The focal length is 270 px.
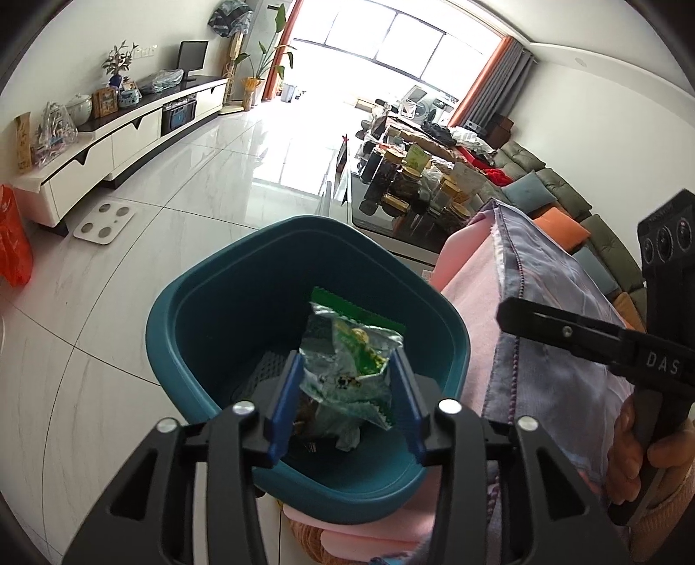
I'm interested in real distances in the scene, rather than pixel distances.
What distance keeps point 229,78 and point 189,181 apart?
168.9cm

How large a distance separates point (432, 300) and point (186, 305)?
0.20 m

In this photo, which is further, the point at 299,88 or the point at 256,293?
the point at 299,88

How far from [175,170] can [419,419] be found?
177.0cm

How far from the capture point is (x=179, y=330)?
0.453 ft

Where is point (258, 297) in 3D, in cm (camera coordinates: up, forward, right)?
(-0.8, 22.8, -8.0)

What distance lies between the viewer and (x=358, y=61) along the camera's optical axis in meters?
3.19

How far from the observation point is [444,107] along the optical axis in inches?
133.24

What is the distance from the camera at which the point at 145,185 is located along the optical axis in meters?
1.08

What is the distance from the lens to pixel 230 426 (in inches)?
2.57

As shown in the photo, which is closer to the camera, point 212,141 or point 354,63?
point 212,141

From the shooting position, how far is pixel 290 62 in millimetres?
2219

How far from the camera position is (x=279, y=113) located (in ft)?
8.10

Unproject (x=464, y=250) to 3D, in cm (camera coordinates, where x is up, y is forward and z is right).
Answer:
(6.8, 44.4, 20.7)

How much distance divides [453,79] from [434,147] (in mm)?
2911

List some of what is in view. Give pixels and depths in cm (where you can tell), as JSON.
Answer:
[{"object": "crumpled wrapper", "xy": [348, 365]}, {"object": "jars", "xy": [417, 186], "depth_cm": 95.0}, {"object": "dark worktop", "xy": [369, 221]}, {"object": "teal bin", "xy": [183, 312], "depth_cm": 14.5}]

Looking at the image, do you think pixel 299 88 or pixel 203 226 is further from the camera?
pixel 299 88

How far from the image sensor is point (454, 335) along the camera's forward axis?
0.21 m
